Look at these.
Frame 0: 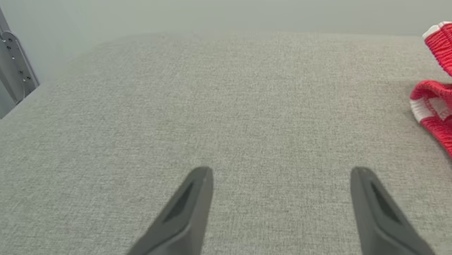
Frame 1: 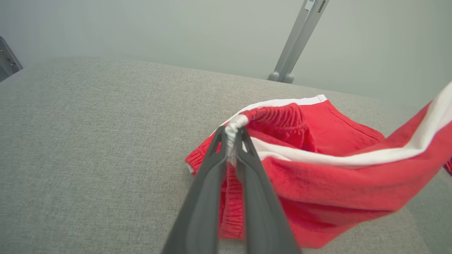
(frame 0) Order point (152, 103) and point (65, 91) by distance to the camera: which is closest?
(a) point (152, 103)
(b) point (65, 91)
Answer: a
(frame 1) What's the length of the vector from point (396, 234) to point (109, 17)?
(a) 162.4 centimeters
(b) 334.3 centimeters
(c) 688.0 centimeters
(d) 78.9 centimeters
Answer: d
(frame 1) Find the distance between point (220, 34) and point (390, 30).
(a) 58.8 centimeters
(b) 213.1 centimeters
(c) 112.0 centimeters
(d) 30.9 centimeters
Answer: a
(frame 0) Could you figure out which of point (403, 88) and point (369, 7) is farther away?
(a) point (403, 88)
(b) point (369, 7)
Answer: b
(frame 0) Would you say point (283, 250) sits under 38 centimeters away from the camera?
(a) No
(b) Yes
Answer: b
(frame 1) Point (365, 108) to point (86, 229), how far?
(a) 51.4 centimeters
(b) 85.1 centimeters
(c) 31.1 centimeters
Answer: a
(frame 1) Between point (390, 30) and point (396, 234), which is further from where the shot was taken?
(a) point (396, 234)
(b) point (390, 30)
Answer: b
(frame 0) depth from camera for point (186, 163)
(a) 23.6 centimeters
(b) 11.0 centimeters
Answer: a
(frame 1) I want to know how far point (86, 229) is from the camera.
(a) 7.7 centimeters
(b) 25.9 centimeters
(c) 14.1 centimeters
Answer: c
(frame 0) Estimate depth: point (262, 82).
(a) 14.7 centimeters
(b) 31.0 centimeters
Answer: b
